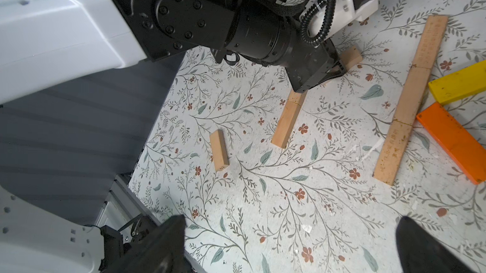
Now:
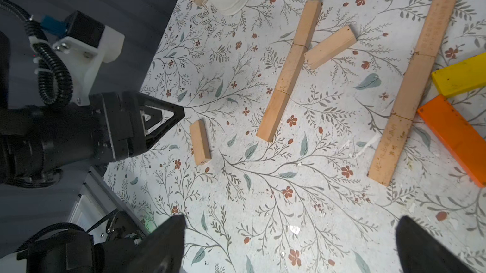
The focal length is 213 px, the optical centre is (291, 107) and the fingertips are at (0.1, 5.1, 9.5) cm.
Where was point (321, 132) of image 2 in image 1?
[330, 139]
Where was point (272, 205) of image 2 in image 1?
[286, 206]
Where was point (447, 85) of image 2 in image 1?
[442, 93]
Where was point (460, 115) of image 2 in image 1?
[455, 120]
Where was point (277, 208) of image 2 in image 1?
[290, 208]
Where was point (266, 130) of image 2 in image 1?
[279, 138]
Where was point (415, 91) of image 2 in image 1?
[414, 99]
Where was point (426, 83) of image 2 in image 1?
[423, 92]
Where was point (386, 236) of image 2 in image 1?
[391, 232]
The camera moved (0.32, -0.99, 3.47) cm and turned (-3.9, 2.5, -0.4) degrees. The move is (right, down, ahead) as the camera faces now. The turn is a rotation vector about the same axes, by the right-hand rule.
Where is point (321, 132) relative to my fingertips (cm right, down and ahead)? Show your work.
Same point in image 1: (330, 139)
Lens distortion: small
Without the rotation = (330, 139) rotated by (3.9, -2.5, 0.4) degrees = (320, 124)
Shift in y = 124 - 132 = -8 px, too small to triangulate
Depth ≈ 30.2 cm
Right of the camera ≈ 4.2 cm
Down from the camera ≈ 3.4 cm
From the fingertips = (right, down, depth) - fingertips = (4.2, 3.4, 30.2) - (0.1, 5.1, 9.5) = (4.1, -1.7, 20.7) cm
Would closing now pinch that exact spot? no
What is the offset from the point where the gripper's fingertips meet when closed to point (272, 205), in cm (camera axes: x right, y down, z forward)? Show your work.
Same point in image 1: (286, 206)
Lens distortion: small
Without the rotation = (286, 206) rotated by (3.9, -2.5, 0.4) degrees = (276, 189)
Shift in y = 189 - 205 = -16 px
Pixels from centre = 189 - 107 = 82 px
Depth = (focal length × move down - pixels from centre × move ahead) / shift = (213 × (-0.99) - 82 × 3.47) / (-16) = (-210.87 - 284.54) / (-16) = -495.41 / (-16) = 31.0 cm
Right of the camera ≈ -2.7 cm
Down from the camera ≈ 13.3 cm
From the fingertips = (right, down, depth) - fingertips = (-2.7, 13.3, 31.0) - (0.1, 5.1, 9.5) = (-2.8, 8.2, 21.5) cm
Would closing now pinch that exact spot? no
